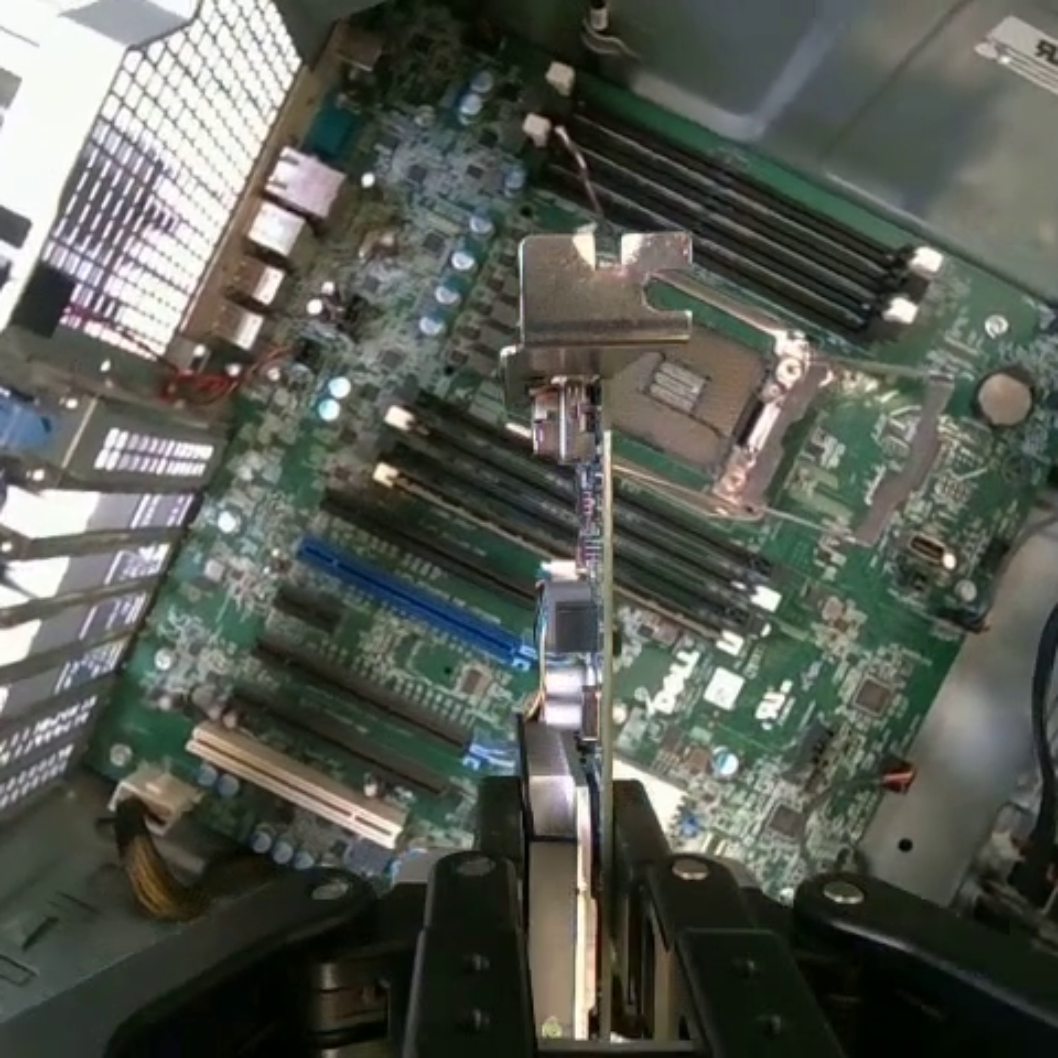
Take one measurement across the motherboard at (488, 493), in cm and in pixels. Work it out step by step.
Physical size: about 28.8 cm
Edges: (245, 382), (935, 697)
Apparent size = sqrt((935 - 245)^2 + (697 - 382)^2) = 759 px
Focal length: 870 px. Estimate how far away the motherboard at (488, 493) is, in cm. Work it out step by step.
Distance from the camera = focal length * physical size / apparent size = 870 * 28.8 / 759 = 33.0 cm
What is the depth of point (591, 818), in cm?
13.4
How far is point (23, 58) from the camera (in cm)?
34.7
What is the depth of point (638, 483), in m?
0.325
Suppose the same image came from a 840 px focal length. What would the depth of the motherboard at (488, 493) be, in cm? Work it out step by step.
Distance from the camera = focal length * physical size / apparent size = 840 * 28.8 / 759 = 31.9 cm
